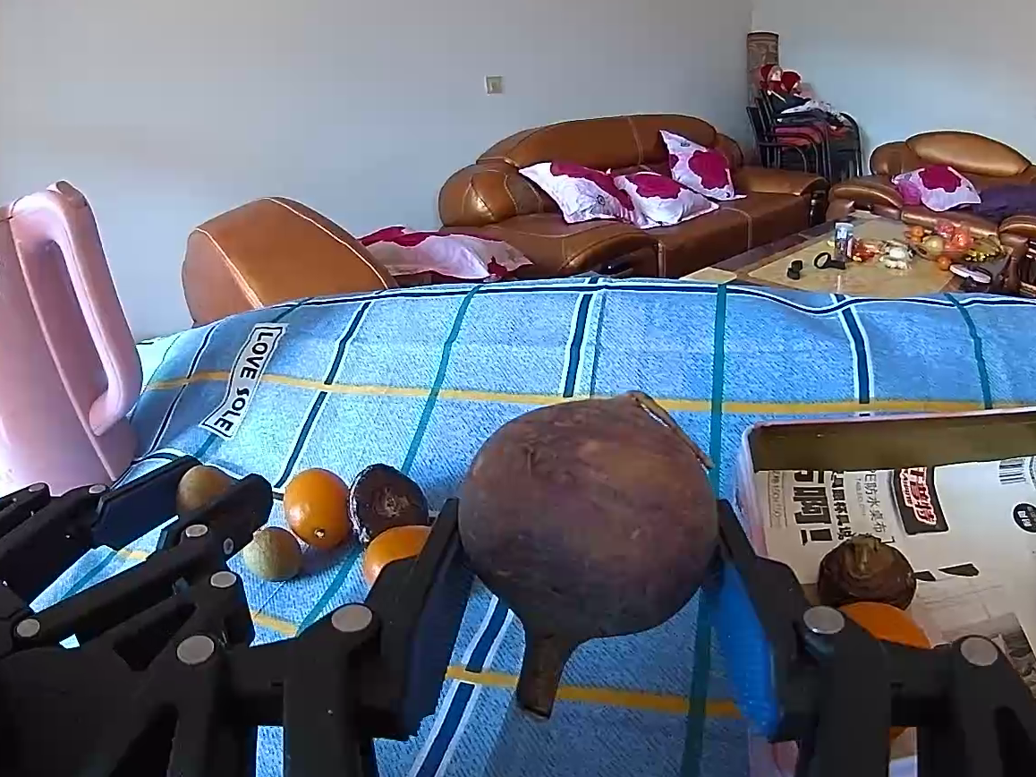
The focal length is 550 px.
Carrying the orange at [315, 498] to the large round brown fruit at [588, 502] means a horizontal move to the right in the frame.
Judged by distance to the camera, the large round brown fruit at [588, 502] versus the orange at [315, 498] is closer.
